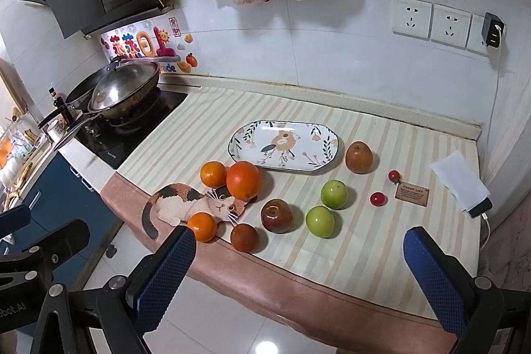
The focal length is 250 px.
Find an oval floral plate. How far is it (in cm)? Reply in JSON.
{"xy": [296, 146], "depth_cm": 63.8}
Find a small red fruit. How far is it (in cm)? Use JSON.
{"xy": [378, 198], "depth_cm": 50.0}
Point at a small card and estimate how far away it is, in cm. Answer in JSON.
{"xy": [406, 192], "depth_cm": 51.9}
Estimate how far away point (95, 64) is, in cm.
106.4
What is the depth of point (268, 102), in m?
0.796
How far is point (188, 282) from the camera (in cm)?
114.7
